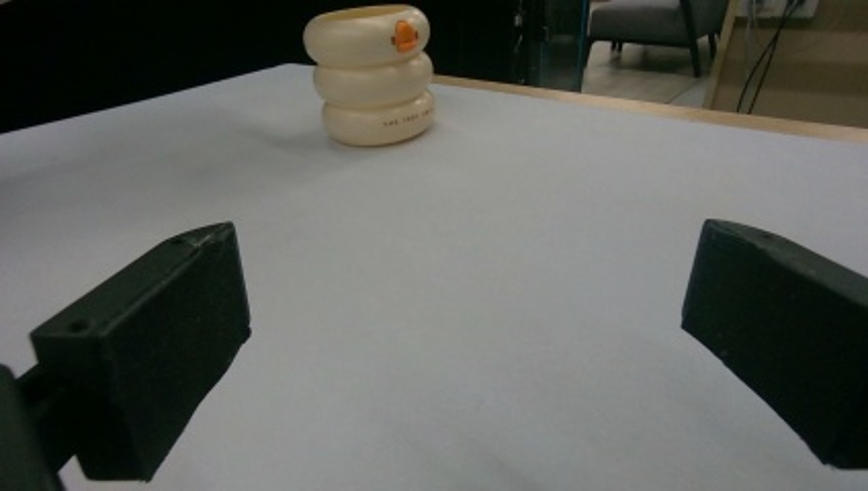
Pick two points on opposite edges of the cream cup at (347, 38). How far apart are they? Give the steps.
Actual size ~ 9.8 cm
Edges: (304, 42), (428, 31)
Size in pixels = sqrt((428 - 304)**2 + (42 - 31)**2) = 124 px
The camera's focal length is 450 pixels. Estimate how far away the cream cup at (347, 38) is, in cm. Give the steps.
Distance from the camera = focal length * actual size / size in pixels = 450 * 9.8 / 124 = 35.6 cm
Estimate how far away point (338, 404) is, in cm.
16.7
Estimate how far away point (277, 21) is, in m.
0.863
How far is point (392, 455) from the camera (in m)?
0.148
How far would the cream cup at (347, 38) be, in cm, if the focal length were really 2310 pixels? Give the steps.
Distance from the camera = focal length * actual size / size in pixels = 2310 * 9.8 / 124 = 182.6 cm
